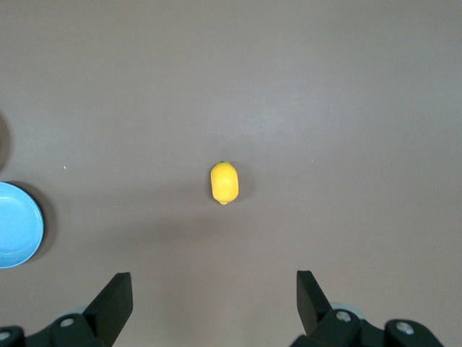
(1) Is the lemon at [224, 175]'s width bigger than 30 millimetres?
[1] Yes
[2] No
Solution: 1
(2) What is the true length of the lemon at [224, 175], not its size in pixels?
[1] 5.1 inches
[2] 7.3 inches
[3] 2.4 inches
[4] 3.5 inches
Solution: 4
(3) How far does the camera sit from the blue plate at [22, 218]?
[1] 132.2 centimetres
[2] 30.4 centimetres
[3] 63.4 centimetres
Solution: 3
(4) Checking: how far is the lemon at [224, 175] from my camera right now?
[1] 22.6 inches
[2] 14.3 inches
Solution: 1
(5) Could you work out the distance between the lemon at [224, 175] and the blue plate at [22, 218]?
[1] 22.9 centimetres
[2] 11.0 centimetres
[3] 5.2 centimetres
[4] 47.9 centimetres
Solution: 4
